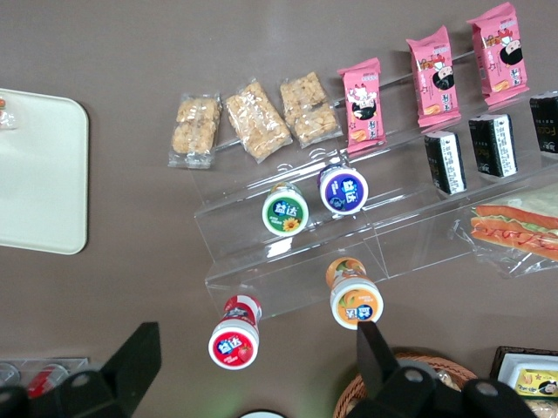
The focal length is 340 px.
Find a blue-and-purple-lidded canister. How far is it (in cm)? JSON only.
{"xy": [343, 187], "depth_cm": 38.8}
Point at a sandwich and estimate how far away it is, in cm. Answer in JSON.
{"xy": [520, 221], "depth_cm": 36.4}
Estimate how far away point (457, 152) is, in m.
0.404
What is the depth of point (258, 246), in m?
0.586
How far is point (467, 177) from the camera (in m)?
0.456
